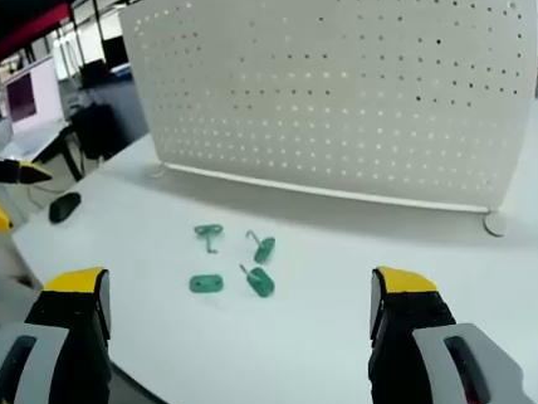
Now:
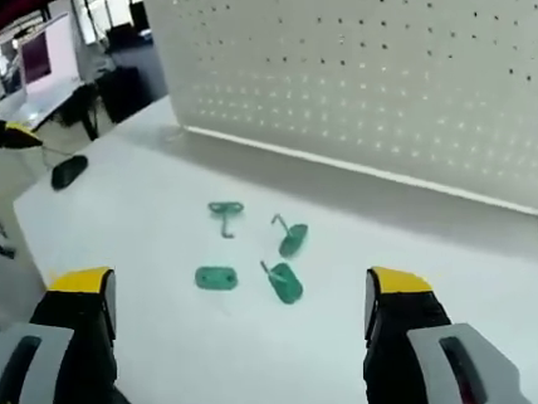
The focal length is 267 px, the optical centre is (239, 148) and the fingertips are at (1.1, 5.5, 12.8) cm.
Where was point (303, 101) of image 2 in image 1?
[265, 139]
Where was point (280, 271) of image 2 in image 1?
[256, 273]
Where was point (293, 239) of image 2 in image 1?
[264, 250]
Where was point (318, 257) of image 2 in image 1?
[287, 261]
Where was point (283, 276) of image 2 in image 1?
[258, 276]
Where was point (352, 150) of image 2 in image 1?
[308, 176]
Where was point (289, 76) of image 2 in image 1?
[253, 120]
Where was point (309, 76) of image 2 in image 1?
[269, 119]
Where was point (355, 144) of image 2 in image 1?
[309, 171]
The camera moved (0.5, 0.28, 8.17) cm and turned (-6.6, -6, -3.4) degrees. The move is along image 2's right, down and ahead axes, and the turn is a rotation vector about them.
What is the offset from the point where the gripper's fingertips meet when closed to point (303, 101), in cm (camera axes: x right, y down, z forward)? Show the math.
Match in image 1: (265, 139)
Lens distortion: small
Without the rotation = (265, 139) rotated by (6.6, 6, 3.4) degrees = (295, 110)
Disparity in y = 110 - 101 = 9 px, too small to triangulate
Depth ≈ 34.9 cm
Right of the camera ≈ 8.6 cm
Down from the camera ≈ -6.3 cm
From the fingertips = (right, down, depth) - fingertips = (8.6, -6.3, 34.9) - (1.1, 5.5, 12.8) = (7.5, -11.8, 22.1) cm
Between the fingers? no
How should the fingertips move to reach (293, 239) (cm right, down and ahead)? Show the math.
Match in image 1: (264, 250)
Lens distortion: too large to triangulate
Depth ≈ 27.0 cm
Right of the camera ≈ 5.7 cm
Down from the camera ≈ 9.8 cm
From the fingertips = (right, down, depth) - fingertips = (5.7, 9.8, 27.0) - (1.1, 5.5, 12.8) = (4.6, 4.3, 14.2) cm
Between the fingers? no
